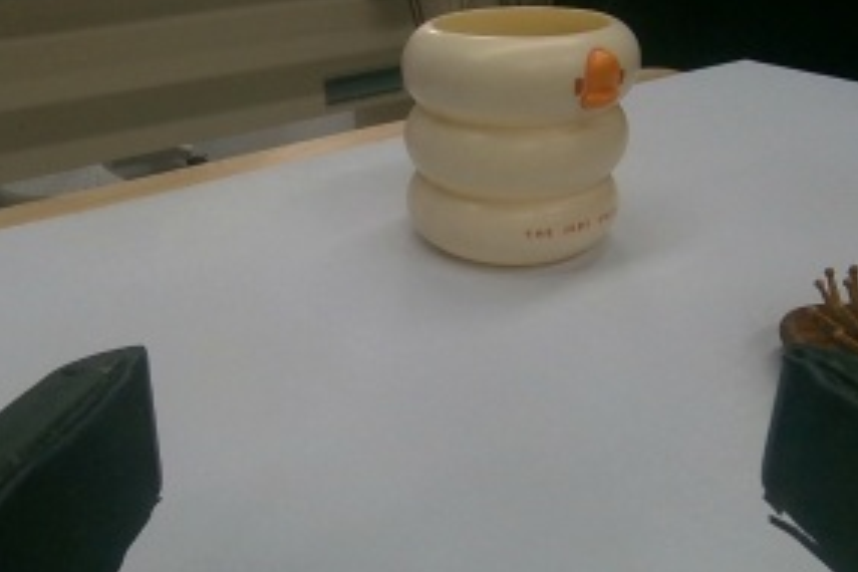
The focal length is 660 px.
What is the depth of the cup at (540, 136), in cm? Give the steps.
Actual span ≈ 9.8 cm
Edge pixels: (404, 136), (627, 136)
Span in the image = 627 - 404 = 223 px
Depth = focal length × actual span / span in the image = 660 × 9.8 / 223 = 29.0 cm
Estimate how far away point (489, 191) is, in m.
0.282
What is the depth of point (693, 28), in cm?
143.9
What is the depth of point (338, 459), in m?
0.210
